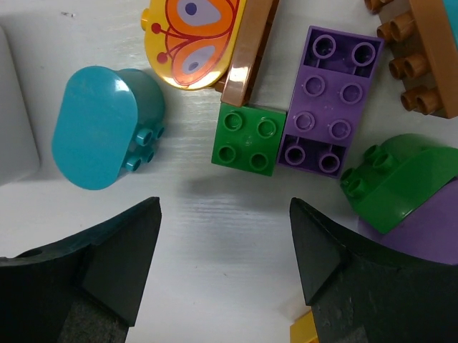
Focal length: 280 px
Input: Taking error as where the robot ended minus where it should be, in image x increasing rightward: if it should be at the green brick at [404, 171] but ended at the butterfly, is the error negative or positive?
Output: negative
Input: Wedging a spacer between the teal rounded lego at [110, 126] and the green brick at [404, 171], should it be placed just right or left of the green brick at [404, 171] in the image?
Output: left
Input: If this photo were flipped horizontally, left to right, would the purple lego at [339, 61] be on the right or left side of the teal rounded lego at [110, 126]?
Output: left
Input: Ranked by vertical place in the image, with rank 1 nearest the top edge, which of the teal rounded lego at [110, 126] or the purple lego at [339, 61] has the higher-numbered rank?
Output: the teal rounded lego
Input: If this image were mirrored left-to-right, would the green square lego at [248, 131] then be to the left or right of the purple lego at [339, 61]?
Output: right
